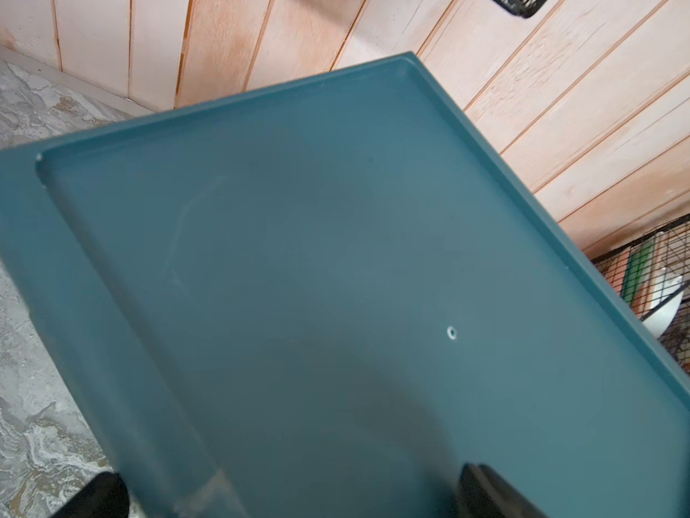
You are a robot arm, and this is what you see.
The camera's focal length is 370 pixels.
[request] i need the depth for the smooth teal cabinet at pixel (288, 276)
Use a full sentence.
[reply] The smooth teal cabinet at pixel (288, 276) lies at roughly 4.0 inches from the camera.
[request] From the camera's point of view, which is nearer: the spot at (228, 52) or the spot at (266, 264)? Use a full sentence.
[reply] Between the spot at (228, 52) and the spot at (266, 264), the lens is nearest to the spot at (266, 264).
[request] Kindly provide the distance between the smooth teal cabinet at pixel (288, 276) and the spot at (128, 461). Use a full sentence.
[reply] From the smooth teal cabinet at pixel (288, 276) to the spot at (128, 461) it is 2.2 inches.
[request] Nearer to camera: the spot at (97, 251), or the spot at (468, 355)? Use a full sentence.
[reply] Looking at the spot at (97, 251) and the spot at (468, 355), what sits nearer the lens is the spot at (97, 251).
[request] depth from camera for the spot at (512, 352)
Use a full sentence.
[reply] From where the picture was taken, the spot at (512, 352) is about 5.3 inches away.
